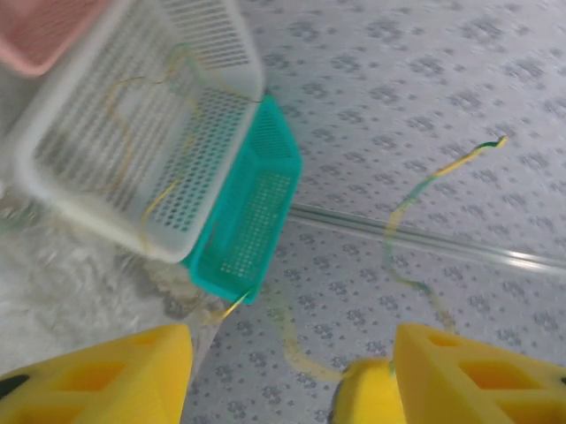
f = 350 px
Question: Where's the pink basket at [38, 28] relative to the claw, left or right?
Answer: left

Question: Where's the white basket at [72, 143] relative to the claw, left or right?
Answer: left

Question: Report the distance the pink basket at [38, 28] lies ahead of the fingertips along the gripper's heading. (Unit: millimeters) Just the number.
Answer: 302

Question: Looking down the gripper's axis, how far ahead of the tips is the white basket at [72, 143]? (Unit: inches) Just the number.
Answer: 13.1

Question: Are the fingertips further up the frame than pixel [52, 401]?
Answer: yes

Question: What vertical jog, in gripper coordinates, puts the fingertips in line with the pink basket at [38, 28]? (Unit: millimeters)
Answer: 89 up

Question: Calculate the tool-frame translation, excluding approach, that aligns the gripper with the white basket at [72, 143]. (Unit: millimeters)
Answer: 262 to the left, then 31 down

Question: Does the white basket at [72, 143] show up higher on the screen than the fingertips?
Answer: yes

